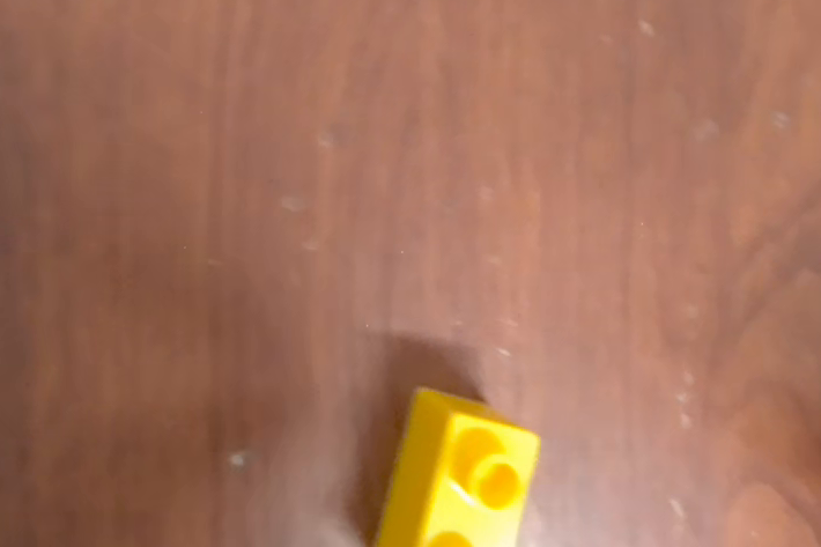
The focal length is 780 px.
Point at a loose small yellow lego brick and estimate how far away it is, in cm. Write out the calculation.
Location: (457, 511)
Endpoints: (385, 495), (519, 530)
Span in pixels = √((519 − 385)² + (530 − 495)²) = 138 px
True span ≈ 2.3 cm
Depth = focal length × true span / span in pixels = 780 × 2.3 / 138 = 13.0 cm
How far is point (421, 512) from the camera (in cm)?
12.6
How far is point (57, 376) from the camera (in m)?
0.128
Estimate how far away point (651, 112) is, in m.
0.150
